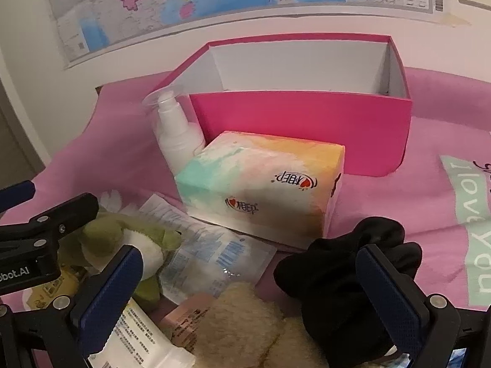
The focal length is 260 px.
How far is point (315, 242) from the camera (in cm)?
16.7
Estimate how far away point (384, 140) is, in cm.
20.8
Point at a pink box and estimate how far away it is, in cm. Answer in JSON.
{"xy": [344, 75], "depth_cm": 34.4}
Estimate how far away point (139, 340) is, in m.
0.13
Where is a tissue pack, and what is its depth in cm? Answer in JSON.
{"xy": [270, 187], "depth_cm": 18.3}
